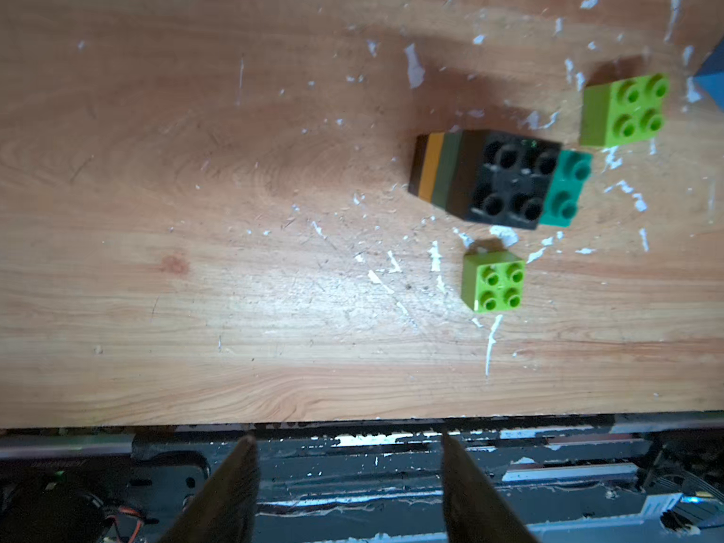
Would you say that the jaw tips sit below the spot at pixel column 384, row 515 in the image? Nope.
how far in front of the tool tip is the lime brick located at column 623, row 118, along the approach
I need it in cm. 12.9 centimeters.
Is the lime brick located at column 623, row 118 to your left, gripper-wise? Nope.
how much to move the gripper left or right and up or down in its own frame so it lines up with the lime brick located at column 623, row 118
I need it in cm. 15.4 centimeters right; 8.1 centimeters up.
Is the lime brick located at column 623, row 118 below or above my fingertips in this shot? Above.
